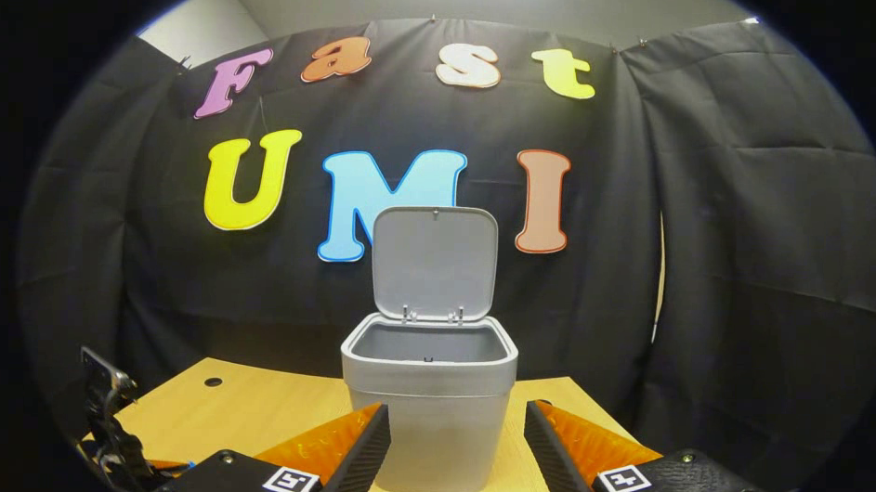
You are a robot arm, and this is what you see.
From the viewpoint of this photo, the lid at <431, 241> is 42 cm away.
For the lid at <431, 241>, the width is 18 cm.
